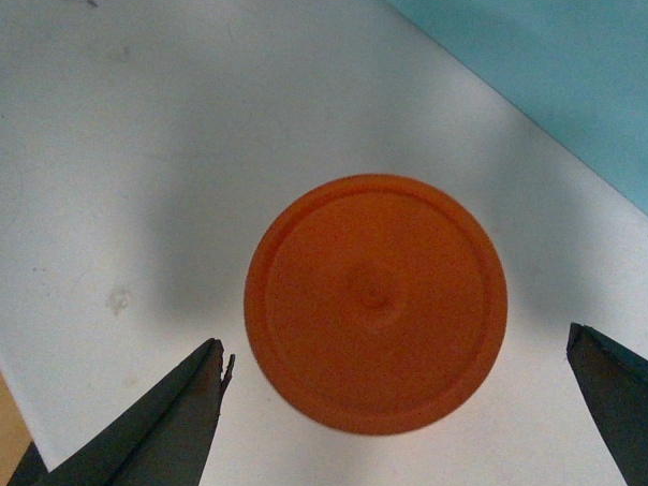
Move the end effector until it points at the blue box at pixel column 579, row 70 — how far in each direction, sideways and vertical?
[1] 6 centimetres to the left, 5 centimetres up
[2] 6 centimetres to the right, 5 centimetres up
[3] 6 centimetres to the left, 5 centimetres down
[4] 6 centimetres to the right, 5 centimetres down
2
How much space is there between your fingertips and the orange cylinder?
[1] 3 centimetres
[2] 5 centimetres
1
how much further does the gripper need to advance to be level with the blue box
[1] 22 centimetres
[2] 12 centimetres
[3] 3 centimetres
[4] 6 centimetres
4
